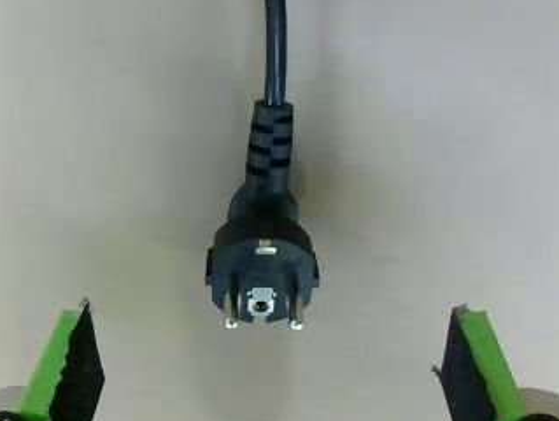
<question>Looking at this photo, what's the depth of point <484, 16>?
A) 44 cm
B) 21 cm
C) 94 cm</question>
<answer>B)</answer>
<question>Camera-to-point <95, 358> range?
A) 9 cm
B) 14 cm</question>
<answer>B)</answer>
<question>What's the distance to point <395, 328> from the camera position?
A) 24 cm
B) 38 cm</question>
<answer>A)</answer>
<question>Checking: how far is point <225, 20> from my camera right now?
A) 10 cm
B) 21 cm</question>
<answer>B)</answer>
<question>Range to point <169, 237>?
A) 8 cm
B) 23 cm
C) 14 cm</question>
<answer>B)</answer>
